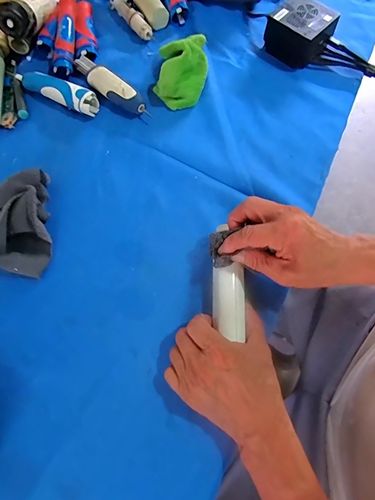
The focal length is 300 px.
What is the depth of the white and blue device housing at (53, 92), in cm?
43.6
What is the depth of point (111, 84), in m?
0.418
